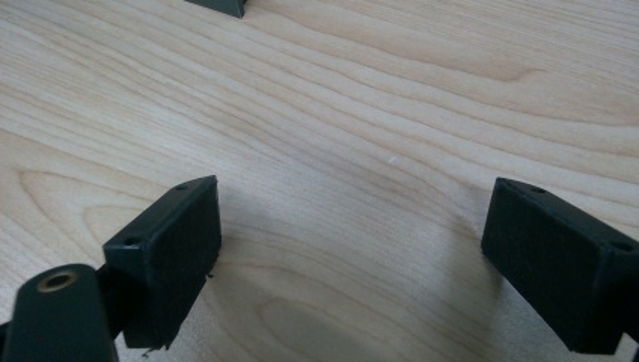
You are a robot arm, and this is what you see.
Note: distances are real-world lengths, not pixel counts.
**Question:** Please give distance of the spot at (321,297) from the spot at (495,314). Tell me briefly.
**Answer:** Somewhere around 4.9 cm.

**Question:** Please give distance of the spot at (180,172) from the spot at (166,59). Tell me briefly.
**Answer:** Somewhere around 5.8 cm.

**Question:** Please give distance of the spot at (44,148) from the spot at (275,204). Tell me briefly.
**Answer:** Somewhere around 8.9 cm.

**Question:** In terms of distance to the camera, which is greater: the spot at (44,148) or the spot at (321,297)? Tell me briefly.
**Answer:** The spot at (44,148), by depth.

